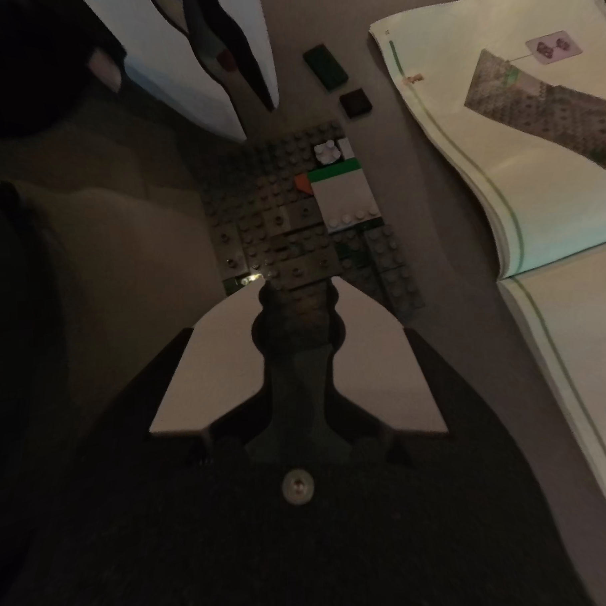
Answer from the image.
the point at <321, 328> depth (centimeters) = 14.4
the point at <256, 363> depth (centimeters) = 8.0
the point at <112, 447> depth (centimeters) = 5.9
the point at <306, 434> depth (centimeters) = 13.9
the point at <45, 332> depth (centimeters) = 14.9
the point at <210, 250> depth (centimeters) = 15.7
